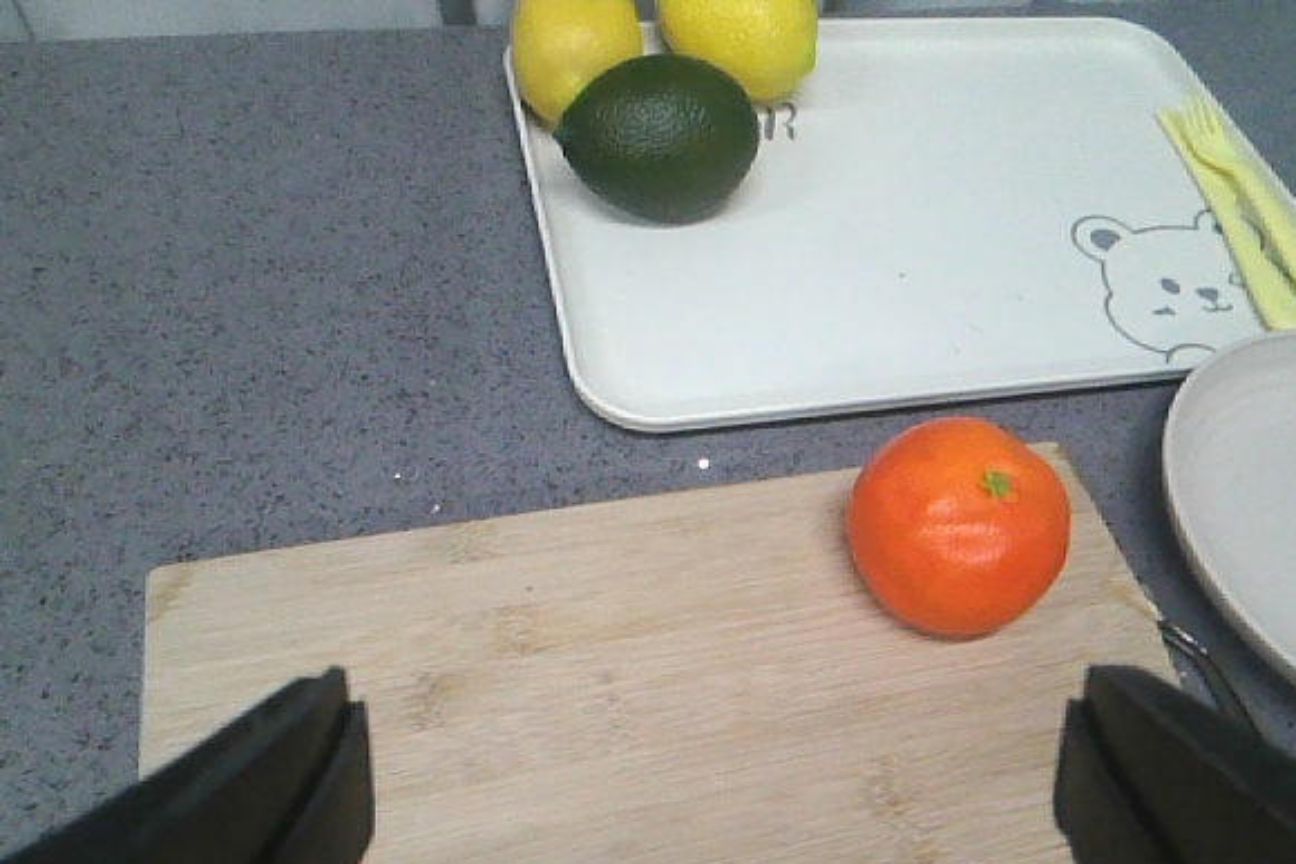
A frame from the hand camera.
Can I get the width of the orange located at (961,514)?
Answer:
About 2.7 inches
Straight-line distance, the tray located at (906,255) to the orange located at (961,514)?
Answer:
About 8.1 inches
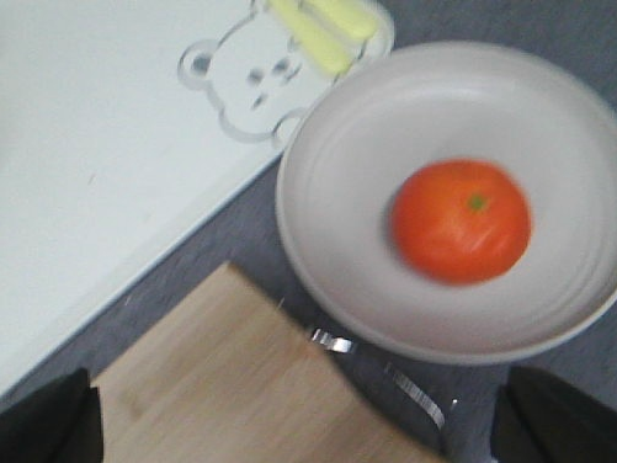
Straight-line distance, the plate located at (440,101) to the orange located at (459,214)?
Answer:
About 4.2 inches
